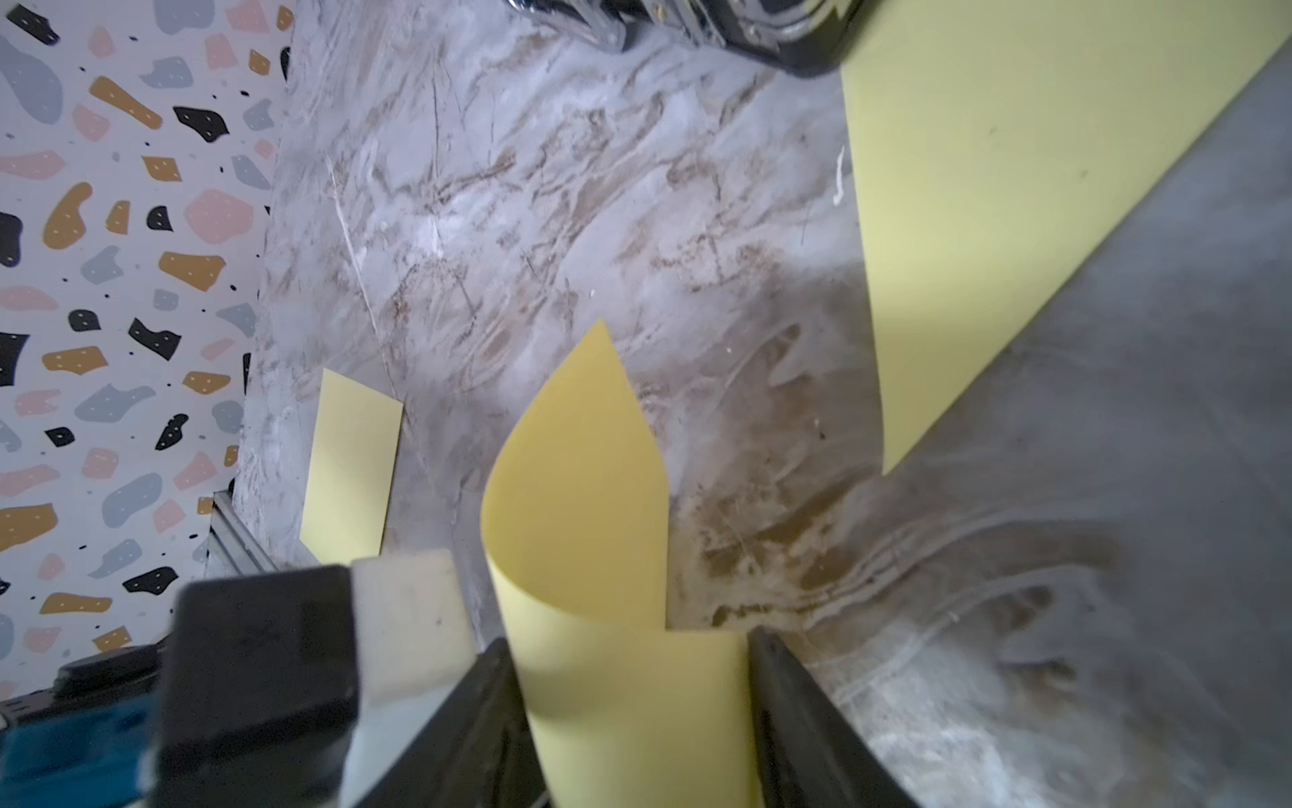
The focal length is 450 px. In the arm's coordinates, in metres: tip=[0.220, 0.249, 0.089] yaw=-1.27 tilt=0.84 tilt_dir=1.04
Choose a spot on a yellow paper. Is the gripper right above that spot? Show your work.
Yellow paper: at (1025, 113)
Going straight down, the gripper lands at: (774, 583)
Error right in the image ≈ 0.075 m
Error up in the image ≈ 0.127 m
Image right, in the arm's axes = (cos(yaw), sin(yaw)) = (cos(-1.27), sin(-1.27)) = (0.296, -0.955)
Image up, in the arm's axes = (-sin(yaw), cos(yaw)) = (0.955, 0.296)
Move = error right * image right + error up * image up = 0.075 * (0.296, -0.955) + 0.127 * (0.955, 0.296) = (0.143, -0.034) m
New position = tip + move = (0.220, 0.249) + (0.143, -0.034) = (0.363, 0.215) m
Length of the move = sqrt(0.143^2 + (-0.034)^2) = 0.147 m
Lined up (within 0.02 m)? 0.147 >= 0.02, so no
